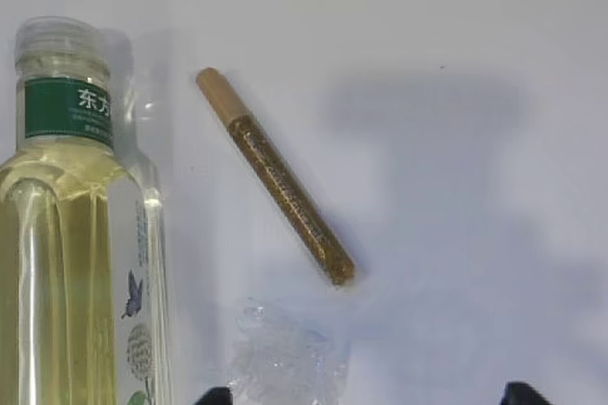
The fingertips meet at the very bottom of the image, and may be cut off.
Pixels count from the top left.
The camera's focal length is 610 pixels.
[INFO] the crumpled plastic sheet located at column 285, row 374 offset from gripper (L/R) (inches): left 1.4
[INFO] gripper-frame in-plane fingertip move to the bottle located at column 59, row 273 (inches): left 4.8; down 1.2
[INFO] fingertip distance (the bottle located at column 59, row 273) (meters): 0.182
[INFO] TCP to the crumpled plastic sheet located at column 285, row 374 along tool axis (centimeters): 15.0
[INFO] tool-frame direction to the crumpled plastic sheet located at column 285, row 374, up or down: down
